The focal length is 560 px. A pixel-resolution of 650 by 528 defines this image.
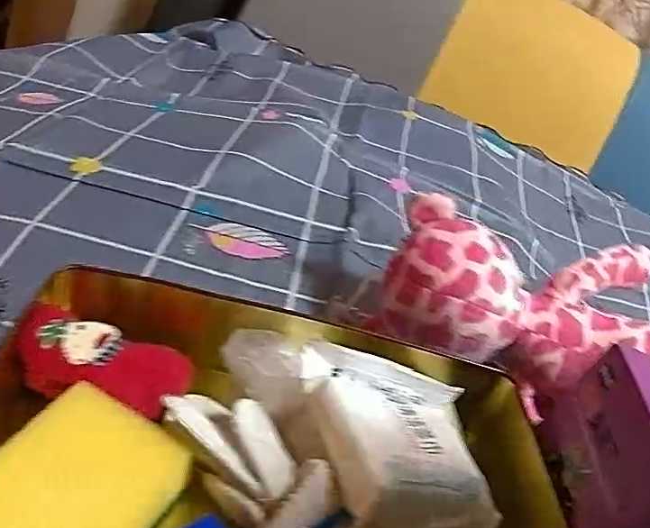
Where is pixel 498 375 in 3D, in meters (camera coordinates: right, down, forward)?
(0.103, 0.065, 0.312)

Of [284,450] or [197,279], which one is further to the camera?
[197,279]

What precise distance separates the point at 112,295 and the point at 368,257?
0.234m

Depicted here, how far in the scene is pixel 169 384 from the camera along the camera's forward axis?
26.6 centimetres

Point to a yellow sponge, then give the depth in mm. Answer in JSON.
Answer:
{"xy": [67, 490], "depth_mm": 189}

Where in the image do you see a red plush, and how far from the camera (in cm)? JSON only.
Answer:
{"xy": [98, 350], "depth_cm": 25.4}

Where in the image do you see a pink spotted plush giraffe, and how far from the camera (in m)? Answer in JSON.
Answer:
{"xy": [513, 301], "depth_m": 0.333}

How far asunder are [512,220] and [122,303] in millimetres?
554

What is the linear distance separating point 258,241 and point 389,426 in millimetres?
241

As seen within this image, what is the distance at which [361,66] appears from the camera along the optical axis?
0.990 meters

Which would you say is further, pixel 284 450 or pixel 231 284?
pixel 231 284

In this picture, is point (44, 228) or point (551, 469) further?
point (44, 228)

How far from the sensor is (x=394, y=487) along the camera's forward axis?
0.663 ft

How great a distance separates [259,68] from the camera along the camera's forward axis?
84.1 cm

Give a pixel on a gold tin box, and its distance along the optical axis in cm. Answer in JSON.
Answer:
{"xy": [80, 287], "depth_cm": 28.3}

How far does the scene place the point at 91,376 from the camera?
0.243 meters

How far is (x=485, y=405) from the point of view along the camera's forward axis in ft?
1.049

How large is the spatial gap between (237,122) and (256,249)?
25.4 centimetres

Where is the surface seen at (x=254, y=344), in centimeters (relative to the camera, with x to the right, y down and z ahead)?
(-3.7, 4.1, 28.6)

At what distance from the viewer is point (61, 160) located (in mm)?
462

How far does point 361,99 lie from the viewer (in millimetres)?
841

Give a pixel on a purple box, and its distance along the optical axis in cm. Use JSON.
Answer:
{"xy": [630, 463], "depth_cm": 20.7}
